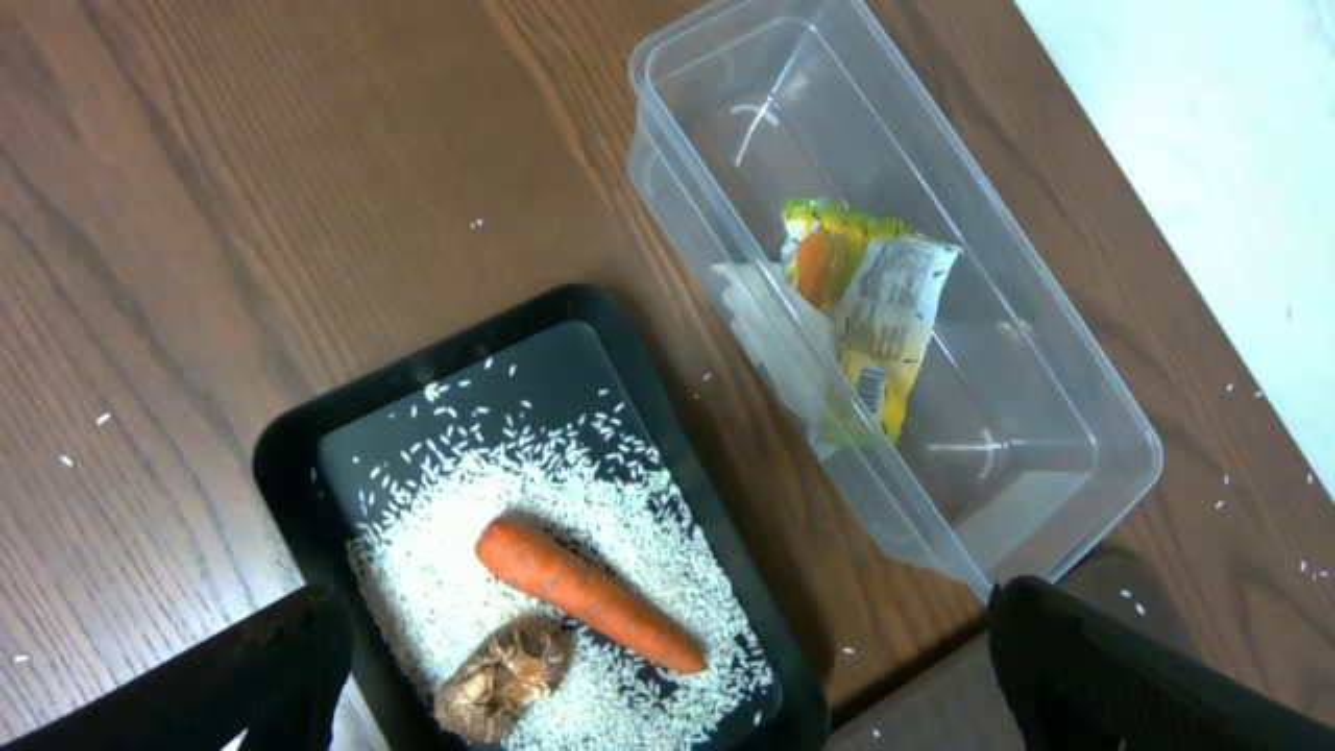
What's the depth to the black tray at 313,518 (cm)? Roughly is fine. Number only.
34

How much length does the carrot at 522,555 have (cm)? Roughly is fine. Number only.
13

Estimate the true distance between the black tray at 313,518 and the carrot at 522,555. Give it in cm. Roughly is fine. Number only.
11

